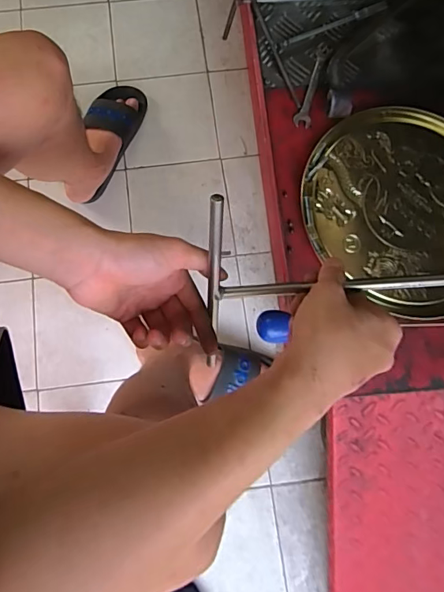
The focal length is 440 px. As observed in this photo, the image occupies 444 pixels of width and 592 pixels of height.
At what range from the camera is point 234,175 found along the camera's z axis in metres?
0.890

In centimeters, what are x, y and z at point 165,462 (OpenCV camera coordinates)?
(-3.7, 9.5, 30.3)

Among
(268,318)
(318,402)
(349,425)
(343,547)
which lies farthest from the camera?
(343,547)

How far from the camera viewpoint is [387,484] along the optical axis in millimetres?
822

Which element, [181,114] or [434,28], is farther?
[181,114]

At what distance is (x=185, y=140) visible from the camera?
882 mm

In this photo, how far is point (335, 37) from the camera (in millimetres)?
577

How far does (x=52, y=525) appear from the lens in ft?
0.930

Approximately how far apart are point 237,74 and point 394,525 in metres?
0.843

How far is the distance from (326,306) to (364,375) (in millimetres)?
50

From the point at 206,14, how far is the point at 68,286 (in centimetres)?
83.3

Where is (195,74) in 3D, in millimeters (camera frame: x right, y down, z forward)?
(-54, -481, 878)

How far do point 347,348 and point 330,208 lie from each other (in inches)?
11.39

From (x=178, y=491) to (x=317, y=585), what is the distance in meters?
0.735

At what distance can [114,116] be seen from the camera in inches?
31.48

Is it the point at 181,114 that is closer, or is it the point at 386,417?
the point at 386,417

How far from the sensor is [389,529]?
0.860 meters

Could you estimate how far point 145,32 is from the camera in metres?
0.865

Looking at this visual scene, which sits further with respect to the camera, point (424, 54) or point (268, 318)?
point (424, 54)

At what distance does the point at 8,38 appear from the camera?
0.321m

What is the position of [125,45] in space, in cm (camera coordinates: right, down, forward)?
(-21.1, -55.4, 85.9)

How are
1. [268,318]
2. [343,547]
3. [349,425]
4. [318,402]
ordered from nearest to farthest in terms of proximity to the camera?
1. [318,402]
2. [268,318]
3. [349,425]
4. [343,547]

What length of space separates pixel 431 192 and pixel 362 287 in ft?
0.920
